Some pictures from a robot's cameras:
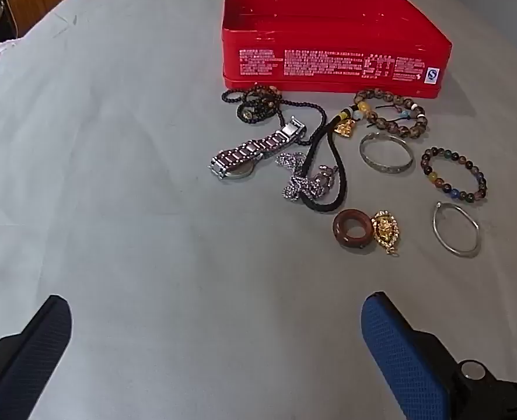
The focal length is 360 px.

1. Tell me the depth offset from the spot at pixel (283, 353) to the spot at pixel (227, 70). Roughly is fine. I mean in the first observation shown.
0.15 meters.
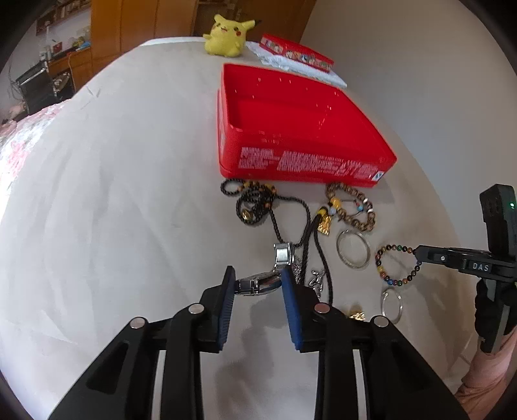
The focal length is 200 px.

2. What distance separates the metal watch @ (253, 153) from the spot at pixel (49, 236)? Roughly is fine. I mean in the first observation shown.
0.17 meters.
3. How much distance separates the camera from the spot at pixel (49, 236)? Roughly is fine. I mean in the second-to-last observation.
0.23 meters.
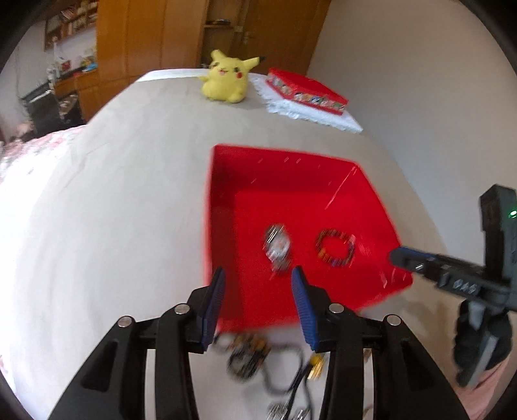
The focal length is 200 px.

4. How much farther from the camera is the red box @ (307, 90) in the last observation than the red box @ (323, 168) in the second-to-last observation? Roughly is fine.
0.28 meters.
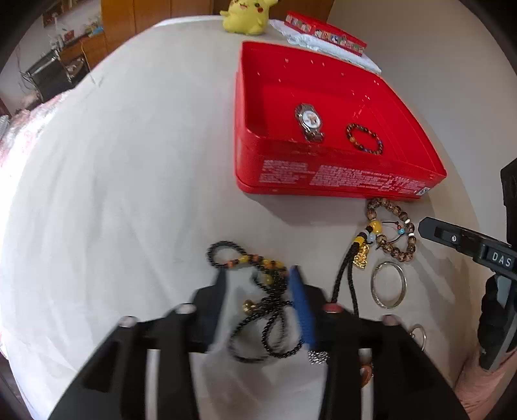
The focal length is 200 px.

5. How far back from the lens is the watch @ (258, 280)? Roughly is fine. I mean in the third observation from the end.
0.12 meters.
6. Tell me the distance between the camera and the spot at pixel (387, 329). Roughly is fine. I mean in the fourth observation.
0.06 meters.
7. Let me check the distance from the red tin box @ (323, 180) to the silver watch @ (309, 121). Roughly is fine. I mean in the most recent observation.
0.09 meters.
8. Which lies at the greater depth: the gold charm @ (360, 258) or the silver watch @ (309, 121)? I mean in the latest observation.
The silver watch.
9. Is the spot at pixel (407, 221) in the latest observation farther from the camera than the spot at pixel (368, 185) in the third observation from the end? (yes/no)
No.
